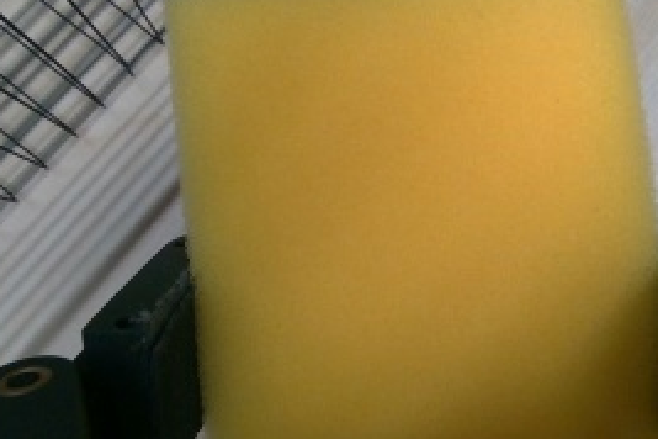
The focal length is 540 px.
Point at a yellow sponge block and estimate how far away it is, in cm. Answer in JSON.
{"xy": [420, 203], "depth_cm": 7.2}
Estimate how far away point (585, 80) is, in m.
0.074
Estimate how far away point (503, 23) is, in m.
0.072
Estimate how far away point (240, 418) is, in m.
0.076
